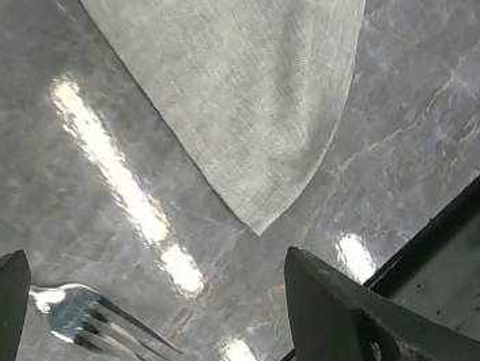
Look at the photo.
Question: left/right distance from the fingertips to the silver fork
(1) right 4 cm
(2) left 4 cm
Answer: 2

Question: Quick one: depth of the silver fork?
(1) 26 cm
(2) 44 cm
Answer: 1

